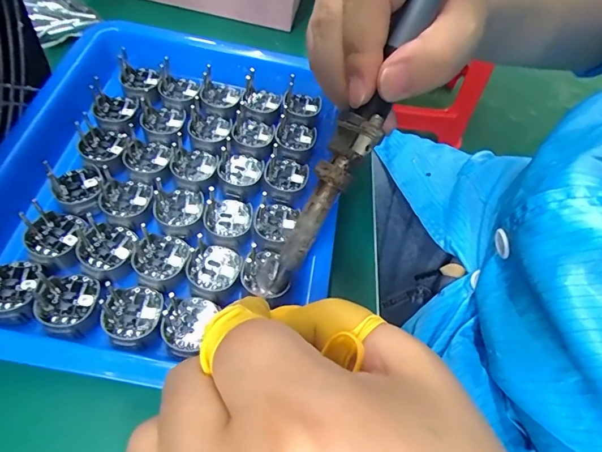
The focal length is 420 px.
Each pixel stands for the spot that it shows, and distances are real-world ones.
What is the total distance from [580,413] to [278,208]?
0.579 feet

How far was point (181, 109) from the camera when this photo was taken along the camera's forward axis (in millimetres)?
261

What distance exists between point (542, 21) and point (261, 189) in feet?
0.68

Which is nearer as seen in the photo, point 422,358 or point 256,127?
point 422,358

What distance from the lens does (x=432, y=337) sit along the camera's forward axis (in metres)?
0.30

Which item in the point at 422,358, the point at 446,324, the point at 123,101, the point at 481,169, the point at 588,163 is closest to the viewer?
the point at 422,358

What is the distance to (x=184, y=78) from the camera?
278 millimetres

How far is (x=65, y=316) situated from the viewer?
0.19m

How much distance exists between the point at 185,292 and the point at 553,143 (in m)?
0.26

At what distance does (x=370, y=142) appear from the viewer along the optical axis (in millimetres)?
176

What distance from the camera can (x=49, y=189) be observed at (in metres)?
0.21

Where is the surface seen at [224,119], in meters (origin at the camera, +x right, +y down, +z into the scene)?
(-0.048, -0.067, 0.261)

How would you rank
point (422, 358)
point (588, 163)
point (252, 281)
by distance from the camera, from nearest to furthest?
point (422, 358)
point (252, 281)
point (588, 163)

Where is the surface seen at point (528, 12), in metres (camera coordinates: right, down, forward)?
(0.139, -0.131, 0.256)

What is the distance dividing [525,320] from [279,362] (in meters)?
0.20

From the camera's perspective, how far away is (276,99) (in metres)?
0.28

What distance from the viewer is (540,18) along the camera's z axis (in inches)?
10.26

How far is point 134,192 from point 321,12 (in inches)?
5.19

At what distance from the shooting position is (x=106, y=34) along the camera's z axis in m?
0.27

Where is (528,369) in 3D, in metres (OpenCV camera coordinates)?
(0.122, 0.077, 0.224)

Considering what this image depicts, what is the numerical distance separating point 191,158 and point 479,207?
26.0 cm

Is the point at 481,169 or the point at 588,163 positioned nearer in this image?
the point at 588,163
